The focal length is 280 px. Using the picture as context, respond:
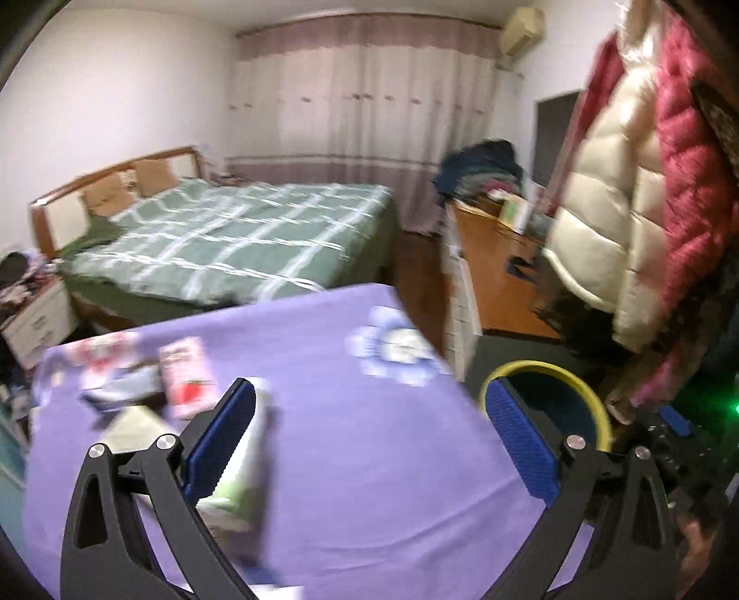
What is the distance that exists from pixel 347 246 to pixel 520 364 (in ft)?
2.769

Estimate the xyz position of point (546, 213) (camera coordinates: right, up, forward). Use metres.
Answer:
(0.482, 0.244, 0.627)

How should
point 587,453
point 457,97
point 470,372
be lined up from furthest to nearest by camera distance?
point 457,97
point 470,372
point 587,453

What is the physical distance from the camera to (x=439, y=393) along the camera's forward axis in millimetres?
312

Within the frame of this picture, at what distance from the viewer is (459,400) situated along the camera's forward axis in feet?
0.995

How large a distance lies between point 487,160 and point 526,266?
1.562 metres

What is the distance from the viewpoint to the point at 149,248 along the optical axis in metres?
1.051

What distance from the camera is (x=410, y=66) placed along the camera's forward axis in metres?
2.087

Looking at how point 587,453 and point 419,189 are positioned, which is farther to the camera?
point 419,189

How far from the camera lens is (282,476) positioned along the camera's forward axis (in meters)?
0.218

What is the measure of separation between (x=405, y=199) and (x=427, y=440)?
2.847 metres

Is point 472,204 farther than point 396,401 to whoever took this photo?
Yes

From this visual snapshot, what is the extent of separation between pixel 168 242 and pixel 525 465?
1.481 m

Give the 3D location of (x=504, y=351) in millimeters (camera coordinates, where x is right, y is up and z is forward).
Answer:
(382, -131, 717)

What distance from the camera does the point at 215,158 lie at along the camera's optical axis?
8.785 feet

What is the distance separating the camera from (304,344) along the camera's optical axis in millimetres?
362

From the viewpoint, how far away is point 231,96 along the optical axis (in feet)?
8.042

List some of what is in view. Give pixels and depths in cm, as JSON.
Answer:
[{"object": "wooden dresser", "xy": [489, 276], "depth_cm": 96.6}, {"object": "green bed", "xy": [230, 240], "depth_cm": 110.6}, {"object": "bin", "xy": [587, 387], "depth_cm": 36.4}, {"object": "pink packet", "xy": [186, 378], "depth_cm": 25.4}, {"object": "purple tablecloth", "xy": [350, 453], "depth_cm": 24.5}]
